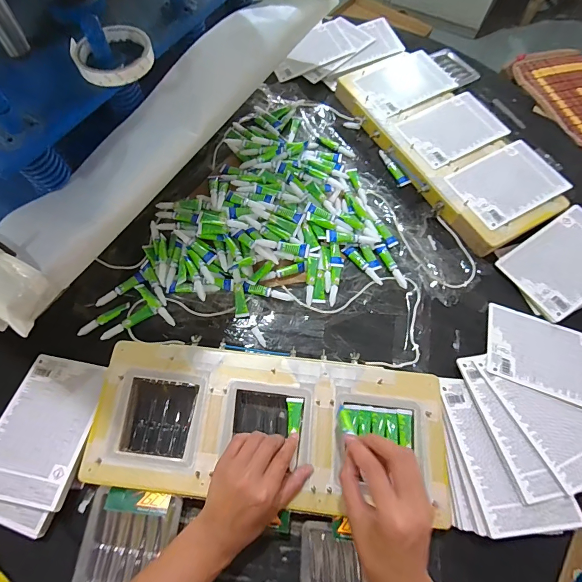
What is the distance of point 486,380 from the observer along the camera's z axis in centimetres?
50.8

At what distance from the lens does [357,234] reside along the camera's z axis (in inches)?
22.98

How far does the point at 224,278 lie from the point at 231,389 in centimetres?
16.6

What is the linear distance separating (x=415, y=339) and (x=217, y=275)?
305mm

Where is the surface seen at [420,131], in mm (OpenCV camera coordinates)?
(225, -281, 644)

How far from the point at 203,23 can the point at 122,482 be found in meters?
0.603

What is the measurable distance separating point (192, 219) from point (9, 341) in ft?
1.094

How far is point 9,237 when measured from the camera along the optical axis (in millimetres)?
374

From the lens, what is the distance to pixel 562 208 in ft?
1.974

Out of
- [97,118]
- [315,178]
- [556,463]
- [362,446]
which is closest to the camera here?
[362,446]

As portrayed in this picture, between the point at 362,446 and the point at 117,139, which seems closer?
the point at 362,446

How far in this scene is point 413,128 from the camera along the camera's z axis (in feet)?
2.118

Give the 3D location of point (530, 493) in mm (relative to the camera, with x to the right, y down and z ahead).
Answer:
(267, 226, 445)

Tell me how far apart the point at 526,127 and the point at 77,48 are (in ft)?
2.564

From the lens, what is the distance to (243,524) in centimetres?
36.8

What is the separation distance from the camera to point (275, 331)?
0.533 metres

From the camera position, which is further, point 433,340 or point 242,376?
point 433,340

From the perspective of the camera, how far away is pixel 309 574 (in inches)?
16.80

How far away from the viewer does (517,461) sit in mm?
460

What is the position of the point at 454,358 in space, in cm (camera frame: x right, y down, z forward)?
(22.5, 9.4, 53.3)

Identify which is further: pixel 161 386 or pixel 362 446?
pixel 161 386

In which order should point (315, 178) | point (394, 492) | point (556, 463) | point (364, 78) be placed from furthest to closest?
point (364, 78) > point (315, 178) > point (556, 463) > point (394, 492)

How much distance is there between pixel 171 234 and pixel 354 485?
0.431 metres
